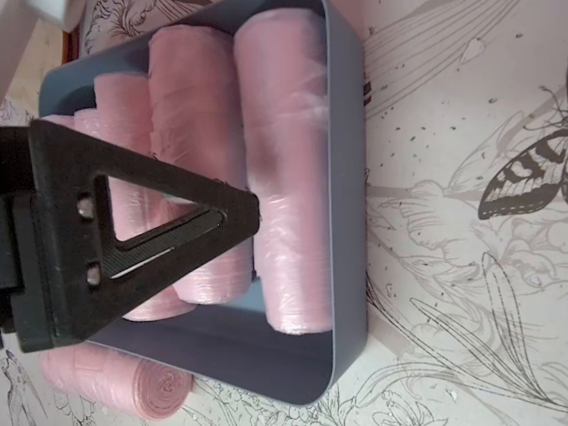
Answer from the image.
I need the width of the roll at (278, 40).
Around 0.038 meters, I'd say.
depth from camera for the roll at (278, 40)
Its depth is about 0.190 meters.
